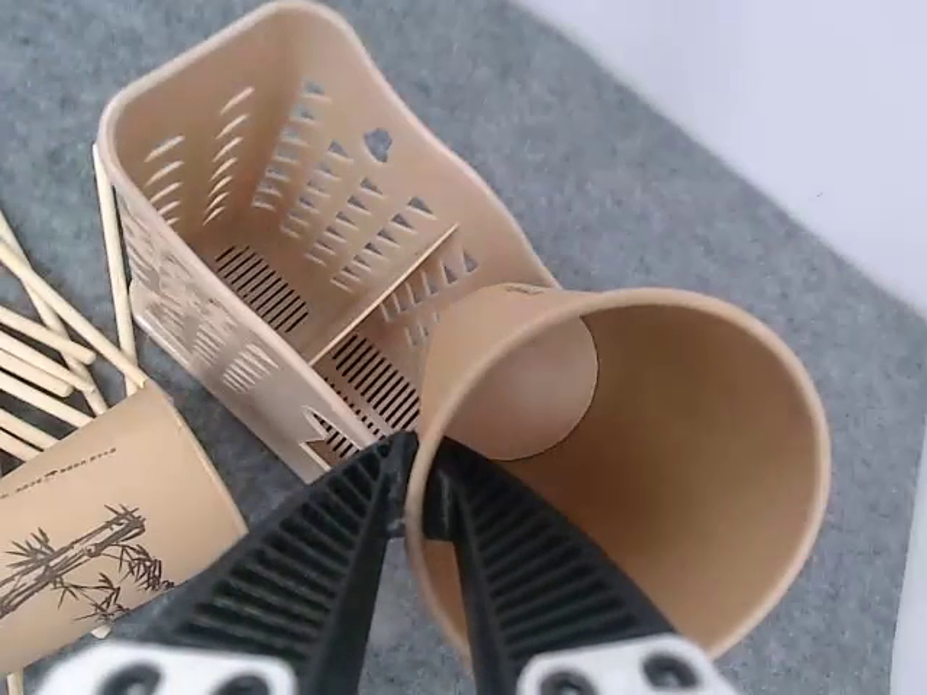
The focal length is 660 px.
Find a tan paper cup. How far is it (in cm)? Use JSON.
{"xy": [120, 513], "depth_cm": 21.2}
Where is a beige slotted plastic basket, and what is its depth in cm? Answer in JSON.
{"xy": [304, 228], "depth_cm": 29.5}
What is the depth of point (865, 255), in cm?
47.9
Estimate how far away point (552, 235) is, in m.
0.397
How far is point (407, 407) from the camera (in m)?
0.329
